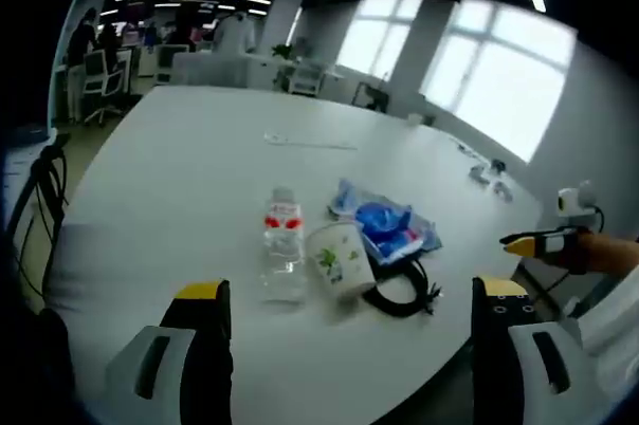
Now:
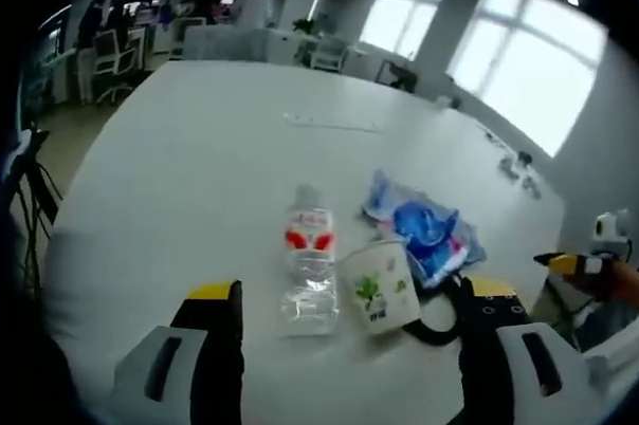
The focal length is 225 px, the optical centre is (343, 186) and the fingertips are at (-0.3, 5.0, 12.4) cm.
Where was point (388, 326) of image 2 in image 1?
[345, 287]
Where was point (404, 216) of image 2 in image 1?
[365, 212]
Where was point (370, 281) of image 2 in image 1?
[329, 253]
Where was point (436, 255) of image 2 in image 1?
[392, 241]
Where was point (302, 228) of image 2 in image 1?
[276, 214]
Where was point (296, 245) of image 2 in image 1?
[271, 226]
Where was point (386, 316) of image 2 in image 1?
[343, 279]
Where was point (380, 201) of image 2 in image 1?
[344, 202]
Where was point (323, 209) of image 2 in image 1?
[294, 203]
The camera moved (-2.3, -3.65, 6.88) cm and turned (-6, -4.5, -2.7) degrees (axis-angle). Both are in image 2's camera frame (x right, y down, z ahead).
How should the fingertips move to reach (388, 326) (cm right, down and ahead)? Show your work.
Same point in image 1: (345, 287)
Lens distortion: too large to triangulate
Estimated depth ≈ 16.5 cm
Right of the camera ≈ 3.9 cm
Down from the camera ≈ 12.1 cm
Offset = (right, down, depth) - fingertips = (3.9, 12.1, 16.5) - (-0.3, 5.0, 12.4) = (4.2, 7.1, 4.1) cm
Is that point where the fingertips would close? no
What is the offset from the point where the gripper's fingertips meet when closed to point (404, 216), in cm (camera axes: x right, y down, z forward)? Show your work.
Same point in image 1: (365, 212)
Lens distortion: small
With the camera's turn undone = (365, 212) rotated by (6, 4.5, 2.7) degrees = (382, 190)
Shift in y = 190 - 216 = -26 px
Pixels from centre = 190 - 186 = 4 px
Depth = (focal length · move down - pixels from centre · move ahead) / shift = (225 · (-3.65) - 4 · 6.88) / (-26) = (-821.25 - 27.52) / (-26) = -848.77 / (-26) = 32.6 cm
Right of the camera ≈ 9.1 cm
Down from the camera ≈ 4.4 cm
Offset = (right, down, depth) - fingertips = (9.1, 4.4, 32.6) - (-0.3, 5.0, 12.4) = (9.4, -0.6, 20.2) cm
Is that point where the fingertips would close? no
